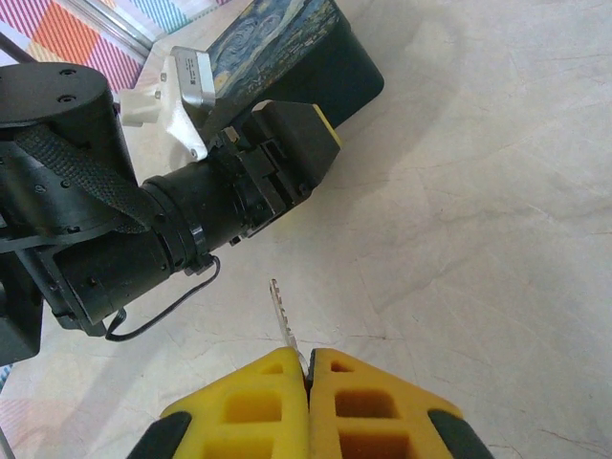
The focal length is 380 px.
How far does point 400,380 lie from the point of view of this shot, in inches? The camera is 2.9 inches from point 400,380.
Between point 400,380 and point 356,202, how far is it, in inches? roughly 8.6 inches
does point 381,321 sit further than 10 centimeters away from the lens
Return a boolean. true
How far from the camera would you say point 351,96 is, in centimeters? It's roughly 29.0 centimeters from the lens.
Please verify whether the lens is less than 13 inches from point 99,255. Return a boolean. true
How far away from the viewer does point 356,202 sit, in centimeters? It's 28.5 centimeters away.
